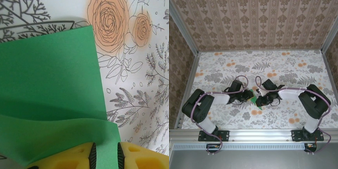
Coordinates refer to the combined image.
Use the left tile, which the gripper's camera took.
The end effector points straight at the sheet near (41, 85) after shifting 3.1 centimeters to the left and 4.4 centimeters up.
